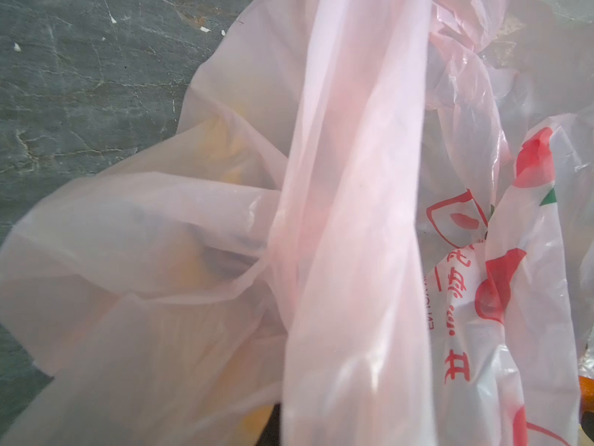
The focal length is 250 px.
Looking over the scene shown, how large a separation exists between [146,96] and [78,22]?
56 millimetres

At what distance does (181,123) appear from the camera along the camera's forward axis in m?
0.170

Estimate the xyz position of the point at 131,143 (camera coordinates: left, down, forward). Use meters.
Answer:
(0.099, -0.045, 0.155)

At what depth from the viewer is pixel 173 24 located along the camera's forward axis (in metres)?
0.185

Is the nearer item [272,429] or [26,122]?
[272,429]

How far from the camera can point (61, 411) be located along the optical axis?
118 mm

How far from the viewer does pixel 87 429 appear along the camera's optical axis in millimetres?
120

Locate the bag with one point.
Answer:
(341, 231)

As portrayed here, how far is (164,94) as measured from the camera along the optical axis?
0.558ft

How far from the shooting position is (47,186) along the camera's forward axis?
0.134 meters

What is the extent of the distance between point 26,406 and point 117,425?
35mm

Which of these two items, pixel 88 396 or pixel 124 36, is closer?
pixel 88 396

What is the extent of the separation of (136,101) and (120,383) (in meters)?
0.148

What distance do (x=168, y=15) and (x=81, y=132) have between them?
0.356 feet

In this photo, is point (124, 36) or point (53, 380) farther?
point (124, 36)

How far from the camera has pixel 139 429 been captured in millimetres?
125

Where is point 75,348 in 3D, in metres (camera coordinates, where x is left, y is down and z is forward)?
(0.103, 0.054, 0.125)

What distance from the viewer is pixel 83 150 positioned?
0.473 feet
